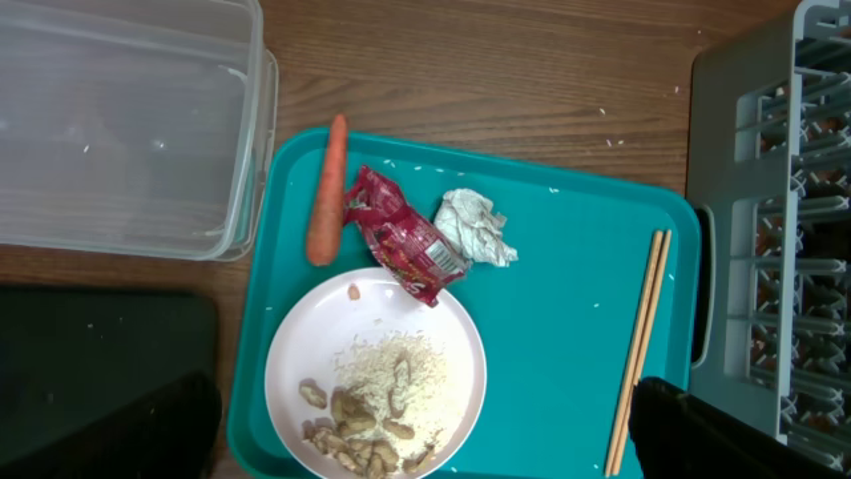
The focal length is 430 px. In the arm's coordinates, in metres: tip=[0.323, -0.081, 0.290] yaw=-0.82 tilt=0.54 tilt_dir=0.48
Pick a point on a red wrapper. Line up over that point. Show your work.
Red wrapper: at (412, 250)
Where the gripper would land: (371, 299)
Gap right in the image ≈ 0.033 m
Gap up in the image ≈ 0.043 m
Image right, in the arm's axes = (cos(yaw), sin(yaw)) = (cos(-0.82), sin(-0.82)) = (0.682, -0.731)
Image up, in the arm's axes = (-sin(yaw), cos(yaw)) = (0.731, 0.682)
Move = gap right * image right + gap up * image up = 0.033 * (0.682, -0.731) + 0.043 * (0.731, 0.682) = (0.054, 0.005) m
New position = tip + move = (0.323, -0.081) + (0.054, 0.005) = (0.377, -0.076) m
Distance to move = sqrt(0.054^2 + 0.005^2) = 0.054 m
Lined up already (within 0.02 m)? 0.054 >= 0.02, so no
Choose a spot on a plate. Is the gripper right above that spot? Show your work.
Plate: at (333, 319)
Where the gripper would land: (371, 299)
Gap right in the image ≈ -0.033 m
Gap up in the image ≈ -0.018 m
Image right, in the arm's axes = (cos(yaw), sin(yaw)) = (cos(-0.82), sin(-0.82)) = (0.682, -0.731)
Image up, in the arm's axes = (-sin(yaw), cos(yaw)) = (0.731, 0.682)
Move = gap right * image right + gap up * image up = -0.033 * (0.682, -0.731) + (-0.018) * (0.731, 0.682) = (-0.036, 0.012) m
New position = tip + move = (0.323, -0.081) + (-0.036, 0.012) = (0.287, -0.069) m
Distance to move = sqrt((-0.036)^2 + 0.012^2) = 0.038 m
Lined up (within 0.02 m)? 0.038 >= 0.02, so no
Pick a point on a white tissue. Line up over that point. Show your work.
White tissue: at (468, 225)
Where the gripper would land: (371, 299)
Gap right in the image ≈ 0.078 m
Gap up in the image ≈ 0.064 m
Image right, in the arm's axes = (cos(yaw), sin(yaw)) = (cos(-0.82), sin(-0.82)) = (0.682, -0.731)
Image up, in the arm's axes = (-sin(yaw), cos(yaw)) = (0.731, 0.682)
Move = gap right * image right + gap up * image up = 0.078 * (0.682, -0.731) + 0.064 * (0.731, 0.682) = (0.100, -0.013) m
New position = tip + move = (0.323, -0.081) + (0.100, -0.013) = (0.423, -0.094) m
Distance to move = sqrt(0.100^2 + (-0.013)^2) = 0.101 m
Lined up already (within 0.02 m)? 0.101 >= 0.02, so no
